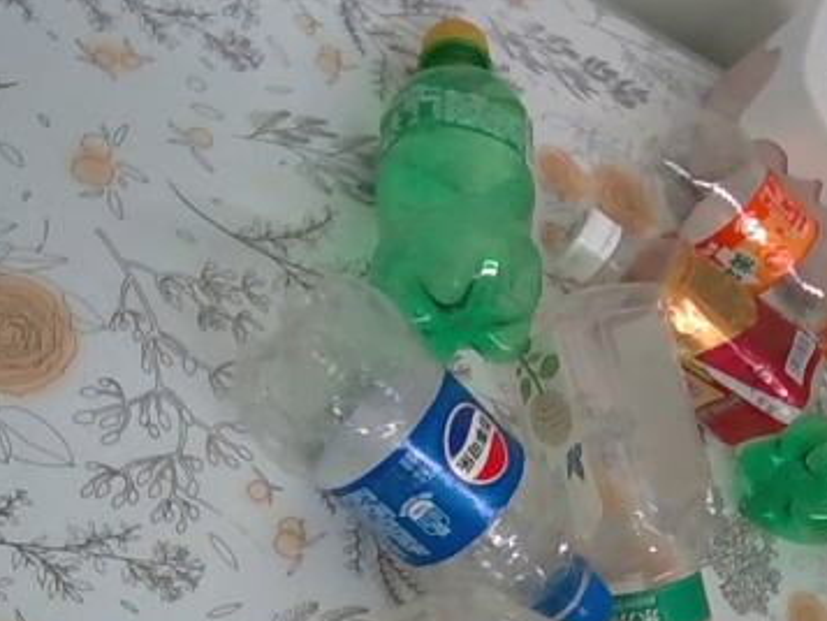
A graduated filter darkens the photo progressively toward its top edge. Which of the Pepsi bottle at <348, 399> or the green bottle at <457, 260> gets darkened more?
The green bottle.

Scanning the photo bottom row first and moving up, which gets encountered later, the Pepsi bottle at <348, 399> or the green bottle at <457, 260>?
The green bottle.

